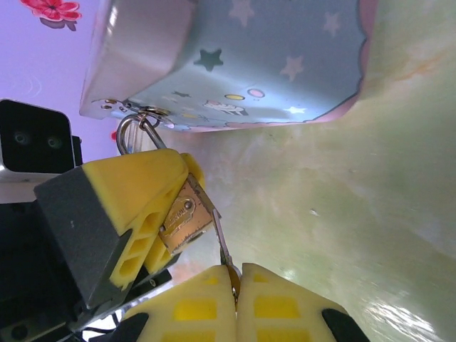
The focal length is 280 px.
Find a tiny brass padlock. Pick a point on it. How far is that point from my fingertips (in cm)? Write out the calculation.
Where the fingertips would meet: pixel (235, 280), depth ≈ 9.3 cm
Tiny brass padlock: pixel (189, 219), depth ≈ 12.1 cm
Forward = object depth - fingertip depth = 12.1 - 9.3 = 2.8 cm
Right of the fingertips ≈ -2.0 cm
Down from the fingertips ≈ -1.6 cm
Straight-line distance = √(forward² + right² + down²) = √(2.8² + (-2.0)² + (-1.6)²) = 3.8 cm
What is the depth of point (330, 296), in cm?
11.4
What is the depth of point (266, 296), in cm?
7.1
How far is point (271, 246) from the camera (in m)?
0.15
